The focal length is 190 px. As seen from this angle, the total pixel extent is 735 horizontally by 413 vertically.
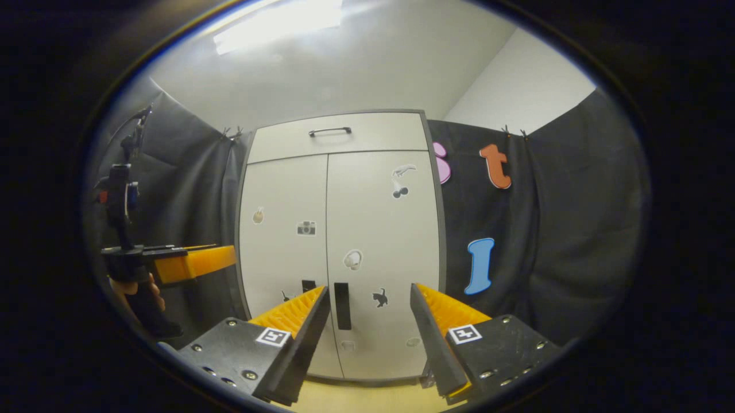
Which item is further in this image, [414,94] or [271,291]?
[414,94]

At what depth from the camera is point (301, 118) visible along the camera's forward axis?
490mm

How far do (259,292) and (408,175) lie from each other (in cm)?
49.6

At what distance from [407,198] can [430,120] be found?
80.2cm

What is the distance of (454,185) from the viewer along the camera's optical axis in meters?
0.76

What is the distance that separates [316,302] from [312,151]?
1.418ft

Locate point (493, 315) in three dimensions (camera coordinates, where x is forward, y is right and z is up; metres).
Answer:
(0.644, 0.648, -0.614)

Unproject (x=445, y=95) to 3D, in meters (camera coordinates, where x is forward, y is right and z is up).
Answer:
(2.074, 1.159, 1.959)

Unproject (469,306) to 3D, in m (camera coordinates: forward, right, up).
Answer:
(0.664, 0.477, -0.505)

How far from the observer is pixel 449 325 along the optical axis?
0.08m

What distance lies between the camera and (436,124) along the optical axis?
35.29 inches

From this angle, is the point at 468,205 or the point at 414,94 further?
the point at 414,94

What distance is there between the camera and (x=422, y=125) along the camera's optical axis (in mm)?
475

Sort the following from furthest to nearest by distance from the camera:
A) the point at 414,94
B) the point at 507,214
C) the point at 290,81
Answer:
1. the point at 414,94
2. the point at 290,81
3. the point at 507,214

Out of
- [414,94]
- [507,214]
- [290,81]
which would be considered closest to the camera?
[507,214]

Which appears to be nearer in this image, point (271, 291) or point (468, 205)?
point (271, 291)

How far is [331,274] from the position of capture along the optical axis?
1.223 feet

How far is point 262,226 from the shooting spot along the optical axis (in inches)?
15.76

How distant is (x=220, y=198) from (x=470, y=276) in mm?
1265

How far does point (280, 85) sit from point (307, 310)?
240.4 centimetres

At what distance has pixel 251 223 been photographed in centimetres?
40.4

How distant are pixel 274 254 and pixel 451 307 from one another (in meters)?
0.40

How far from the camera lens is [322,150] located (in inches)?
17.61
